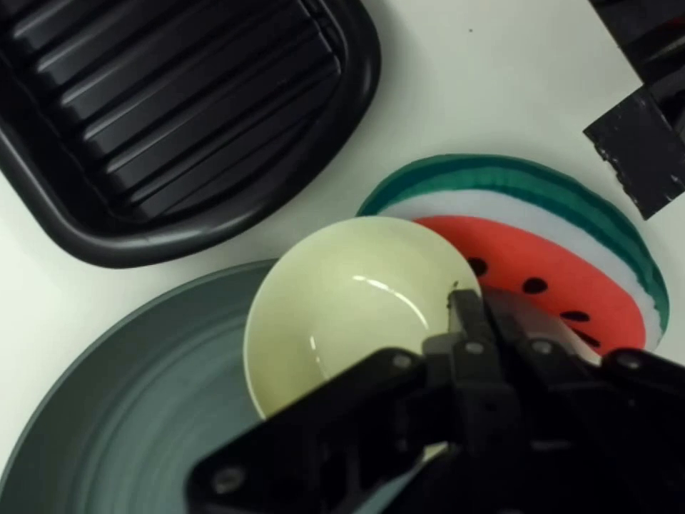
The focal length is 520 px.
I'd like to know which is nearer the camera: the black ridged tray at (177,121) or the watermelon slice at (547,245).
watermelon slice
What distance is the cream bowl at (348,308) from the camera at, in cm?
19.0
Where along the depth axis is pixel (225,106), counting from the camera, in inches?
9.1
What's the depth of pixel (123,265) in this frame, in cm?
21.8
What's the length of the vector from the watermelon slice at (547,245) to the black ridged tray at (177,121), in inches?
6.4
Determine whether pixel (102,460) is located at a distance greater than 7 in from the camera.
yep
